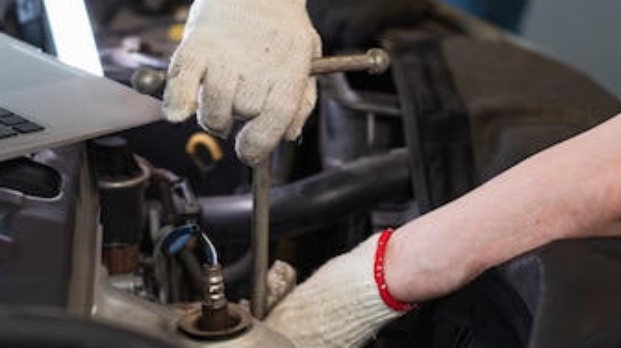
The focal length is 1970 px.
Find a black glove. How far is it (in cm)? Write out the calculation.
Location: (362, 4)
Opposite edges: (308, 10), (430, 0)
Span in pixels = √((430 - 308)² + (10 - 0)²) = 122 px
Physical span ≈ 11.9 cm
Distance from the camera = focal length × physical span / span in pixels = 1970 × 11.9 / 122 = 192.2 cm
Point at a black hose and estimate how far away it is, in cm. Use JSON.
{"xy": [86, 345], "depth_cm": 113.9}
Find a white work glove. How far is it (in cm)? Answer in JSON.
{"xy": [249, 41], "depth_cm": 149.6}
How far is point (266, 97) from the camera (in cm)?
149.2
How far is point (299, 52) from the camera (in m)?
1.511
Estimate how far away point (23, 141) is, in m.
1.409
